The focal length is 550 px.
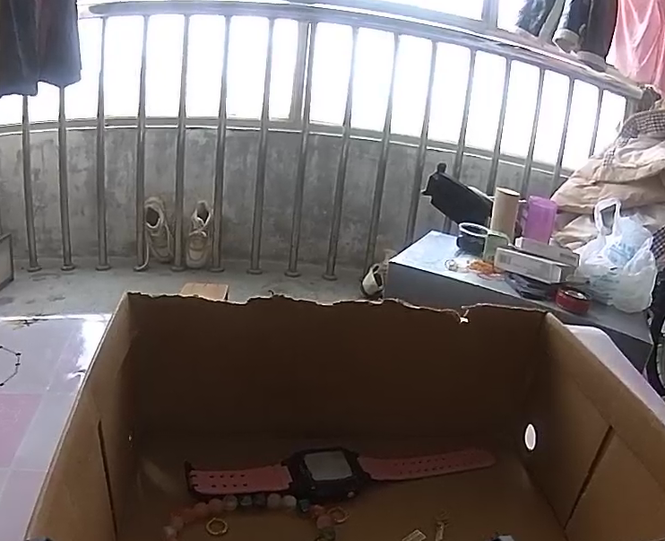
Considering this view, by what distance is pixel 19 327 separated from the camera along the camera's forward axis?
1.639ft

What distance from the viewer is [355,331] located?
0.358m

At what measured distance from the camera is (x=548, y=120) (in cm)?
205.5

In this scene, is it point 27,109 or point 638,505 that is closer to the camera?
point 638,505

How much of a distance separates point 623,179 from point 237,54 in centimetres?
129.5

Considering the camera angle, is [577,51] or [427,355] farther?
[577,51]

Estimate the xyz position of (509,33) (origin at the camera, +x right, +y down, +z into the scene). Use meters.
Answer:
(0.715, -0.977, 2.005)

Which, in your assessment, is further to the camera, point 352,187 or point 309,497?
point 352,187

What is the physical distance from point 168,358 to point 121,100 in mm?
1748

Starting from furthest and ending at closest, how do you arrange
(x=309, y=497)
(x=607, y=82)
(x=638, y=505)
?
(x=607, y=82) → (x=309, y=497) → (x=638, y=505)

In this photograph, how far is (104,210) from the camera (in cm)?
194.5

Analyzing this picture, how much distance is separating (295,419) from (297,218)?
1.729 meters

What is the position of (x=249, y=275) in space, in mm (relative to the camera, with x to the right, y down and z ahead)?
(-308, 18, 2062)

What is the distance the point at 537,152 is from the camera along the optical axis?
6.872 ft

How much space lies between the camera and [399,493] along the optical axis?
337 millimetres

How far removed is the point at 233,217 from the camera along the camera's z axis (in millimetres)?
2038

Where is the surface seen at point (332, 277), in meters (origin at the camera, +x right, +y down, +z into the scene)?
(-0.001, 0.027, 2.139)

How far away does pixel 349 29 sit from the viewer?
1860mm

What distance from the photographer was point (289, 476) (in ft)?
1.065

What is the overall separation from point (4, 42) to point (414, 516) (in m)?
1.476

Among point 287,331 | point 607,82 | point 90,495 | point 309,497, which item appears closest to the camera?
point 90,495

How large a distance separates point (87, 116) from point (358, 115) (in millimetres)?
969

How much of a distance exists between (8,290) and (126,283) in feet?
1.458
